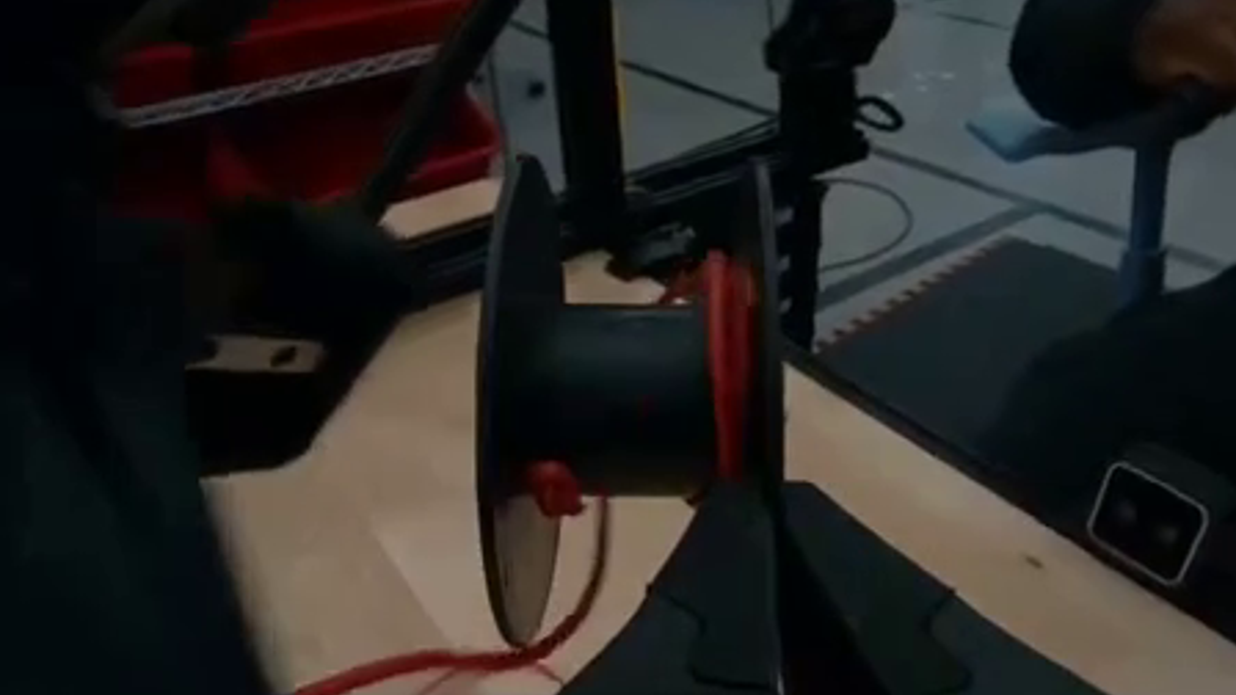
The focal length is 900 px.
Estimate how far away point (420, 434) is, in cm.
48.9
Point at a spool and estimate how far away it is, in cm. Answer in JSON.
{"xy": [627, 390], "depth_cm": 12.2}
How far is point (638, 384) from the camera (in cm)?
12.2
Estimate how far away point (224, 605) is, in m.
0.112
